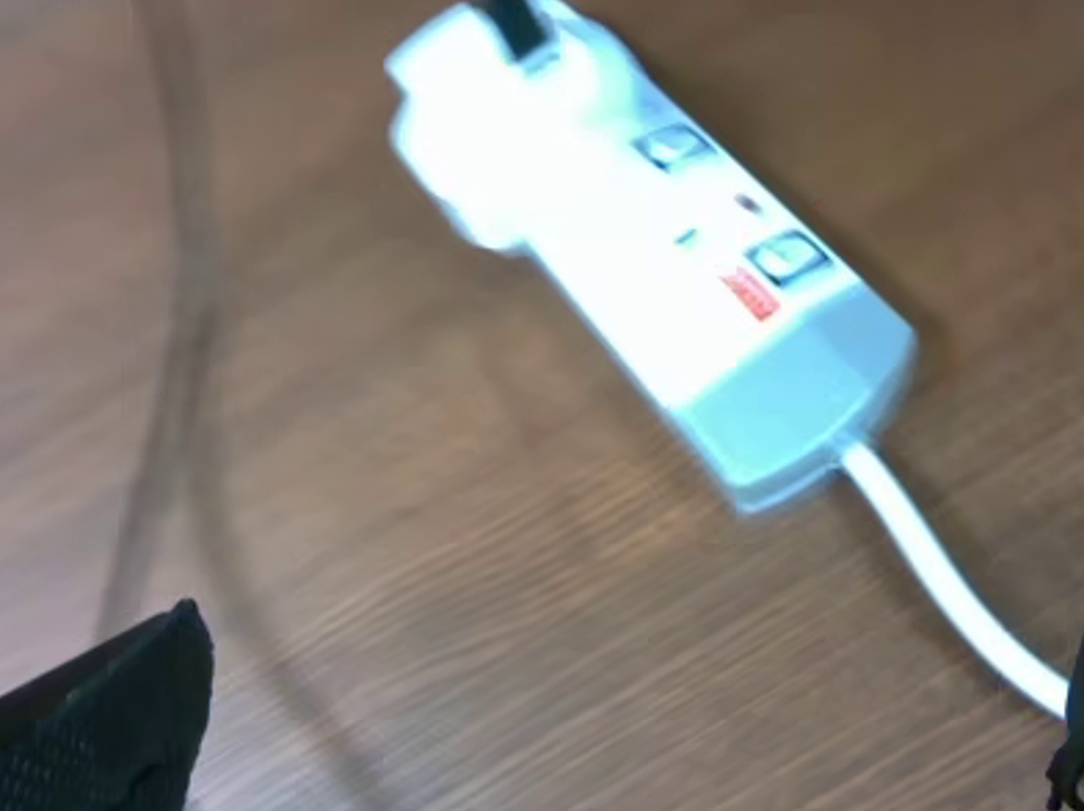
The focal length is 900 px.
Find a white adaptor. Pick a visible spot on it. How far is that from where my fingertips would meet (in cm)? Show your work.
Where the fingertips would meet: at (637, 660), depth ≈ 9.5 cm
White adaptor: at (572, 169), depth ≈ 25.4 cm
Forward = object depth − fingertip depth = 25.4 − 9.5 = 15.9 cm
Right of the fingertips ≈ -1.9 cm
Down from the fingertips ≈ -8.1 cm
Straight-line distance = √(forward² + right² + down²) = √(15.9² + (-1.9)² + (-8.1)²) = 17.9 cm
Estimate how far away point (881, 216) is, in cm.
27.2
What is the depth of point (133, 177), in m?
0.359
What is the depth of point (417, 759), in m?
0.228
